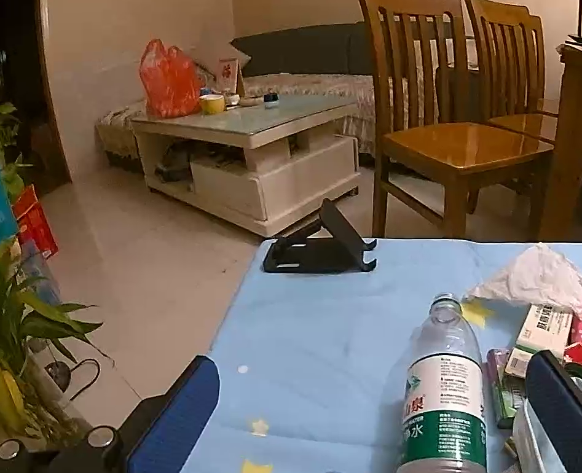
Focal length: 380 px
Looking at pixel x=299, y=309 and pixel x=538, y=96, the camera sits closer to pixel x=299, y=309.
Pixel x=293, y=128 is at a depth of 1.38 meters.
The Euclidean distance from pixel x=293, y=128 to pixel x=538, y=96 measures 1.19 meters.
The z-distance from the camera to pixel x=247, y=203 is 1.46 meters.
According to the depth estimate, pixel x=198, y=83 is 1.80 meters from the camera.
